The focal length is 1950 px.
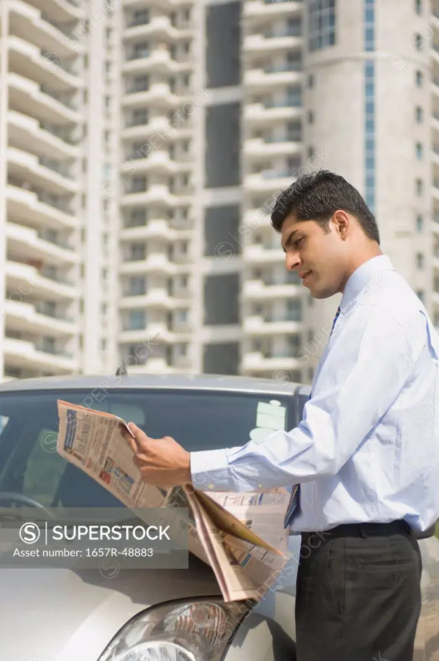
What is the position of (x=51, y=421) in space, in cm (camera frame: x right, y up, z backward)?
(-60, -33, -700)

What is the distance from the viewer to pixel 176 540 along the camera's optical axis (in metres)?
5.14

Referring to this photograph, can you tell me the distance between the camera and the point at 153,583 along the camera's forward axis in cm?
473

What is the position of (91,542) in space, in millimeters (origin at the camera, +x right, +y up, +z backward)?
(-348, -575, -5295)

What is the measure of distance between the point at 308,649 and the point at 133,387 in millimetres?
2678

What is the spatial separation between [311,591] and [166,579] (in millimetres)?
629

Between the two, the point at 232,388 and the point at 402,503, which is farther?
the point at 232,388

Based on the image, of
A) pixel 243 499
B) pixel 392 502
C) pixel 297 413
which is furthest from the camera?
pixel 297 413

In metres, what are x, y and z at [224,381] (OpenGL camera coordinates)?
(0.02, -0.19, -7.05)

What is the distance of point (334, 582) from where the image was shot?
418 centimetres

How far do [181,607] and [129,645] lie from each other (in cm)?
28

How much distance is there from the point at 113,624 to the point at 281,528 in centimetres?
76

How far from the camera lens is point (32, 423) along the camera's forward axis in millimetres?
7194

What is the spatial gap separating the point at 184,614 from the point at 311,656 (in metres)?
0.36

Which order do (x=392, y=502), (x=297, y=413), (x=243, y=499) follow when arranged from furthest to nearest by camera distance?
1. (x=297, y=413)
2. (x=243, y=499)
3. (x=392, y=502)

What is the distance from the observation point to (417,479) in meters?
4.21

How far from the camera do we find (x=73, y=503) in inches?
246

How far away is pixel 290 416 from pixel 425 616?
1.53 meters

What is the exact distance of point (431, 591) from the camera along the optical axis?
545 cm

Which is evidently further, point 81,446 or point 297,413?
point 297,413

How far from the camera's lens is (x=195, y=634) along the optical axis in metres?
4.38

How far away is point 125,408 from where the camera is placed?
22.0 feet

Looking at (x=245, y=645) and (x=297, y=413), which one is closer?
(x=245, y=645)
